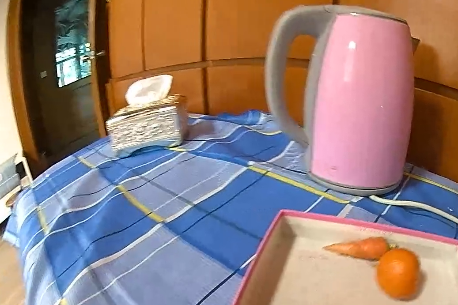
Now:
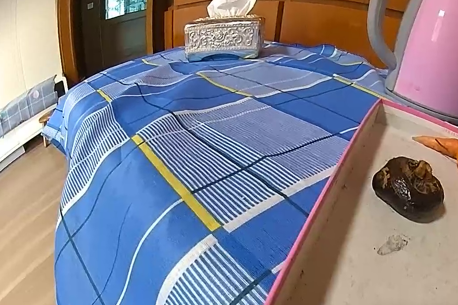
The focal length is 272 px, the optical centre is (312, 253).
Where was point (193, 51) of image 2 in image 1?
[120, 148]
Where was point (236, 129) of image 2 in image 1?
[142, 287]
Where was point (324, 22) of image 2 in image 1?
[247, 85]
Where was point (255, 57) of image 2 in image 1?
[179, 144]
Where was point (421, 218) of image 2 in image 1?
out of view
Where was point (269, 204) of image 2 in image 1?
out of view
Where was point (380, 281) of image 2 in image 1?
out of view
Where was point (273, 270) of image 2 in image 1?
out of view
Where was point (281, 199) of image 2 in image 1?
out of view
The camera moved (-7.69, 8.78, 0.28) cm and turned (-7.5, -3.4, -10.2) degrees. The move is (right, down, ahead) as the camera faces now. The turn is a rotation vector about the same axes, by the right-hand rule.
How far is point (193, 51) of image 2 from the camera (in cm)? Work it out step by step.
Match in image 1: (120, 148)
Lens distortion: too large to triangulate
Depth by eye ≈ 42.4 cm
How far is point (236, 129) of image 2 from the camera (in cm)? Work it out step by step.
Match in image 1: (142, 287)
Lens distortion: too large to triangulate
Depth by eye ≈ 22.1 cm
